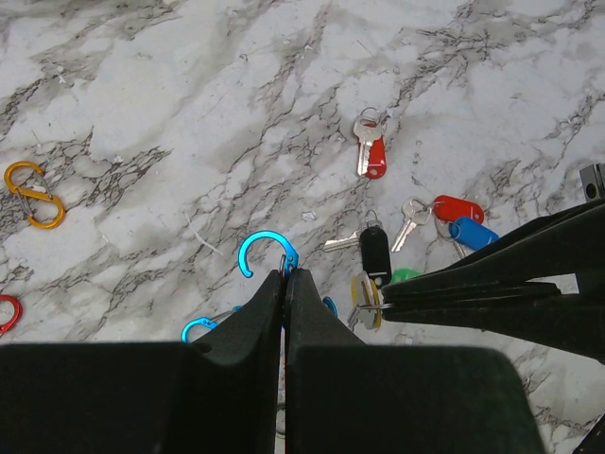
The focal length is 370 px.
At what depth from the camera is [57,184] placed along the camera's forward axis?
25.8cm

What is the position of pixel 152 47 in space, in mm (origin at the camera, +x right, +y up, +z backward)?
(-123, 147, -294)

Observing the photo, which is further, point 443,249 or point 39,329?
point 443,249

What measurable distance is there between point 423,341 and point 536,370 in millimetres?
101

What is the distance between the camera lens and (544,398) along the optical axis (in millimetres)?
296

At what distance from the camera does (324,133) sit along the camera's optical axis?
0.31 m

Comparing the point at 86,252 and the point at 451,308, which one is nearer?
the point at 451,308

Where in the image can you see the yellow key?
(363, 301)

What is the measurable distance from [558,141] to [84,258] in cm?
42.2

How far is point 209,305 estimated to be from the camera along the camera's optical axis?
0.858 ft

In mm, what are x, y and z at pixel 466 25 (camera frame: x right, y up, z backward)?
(159, 205, -363)

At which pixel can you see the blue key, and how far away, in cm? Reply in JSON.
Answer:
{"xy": [475, 233], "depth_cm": 30.9}

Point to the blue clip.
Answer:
(257, 248)

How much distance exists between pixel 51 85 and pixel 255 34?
0.16 meters

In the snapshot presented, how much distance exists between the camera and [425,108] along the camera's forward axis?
0.33 meters

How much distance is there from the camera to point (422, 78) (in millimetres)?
339

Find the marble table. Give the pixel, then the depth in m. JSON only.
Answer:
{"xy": [189, 95], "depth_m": 0.292}

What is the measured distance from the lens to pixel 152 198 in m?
0.27

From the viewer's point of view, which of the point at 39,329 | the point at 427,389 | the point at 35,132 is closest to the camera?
the point at 427,389

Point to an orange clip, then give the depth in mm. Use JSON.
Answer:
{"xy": [33, 194], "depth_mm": 248}

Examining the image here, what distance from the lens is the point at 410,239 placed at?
30.2 centimetres

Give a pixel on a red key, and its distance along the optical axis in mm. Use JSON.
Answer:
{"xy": [456, 206], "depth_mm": 312}

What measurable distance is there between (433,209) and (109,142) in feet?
0.85
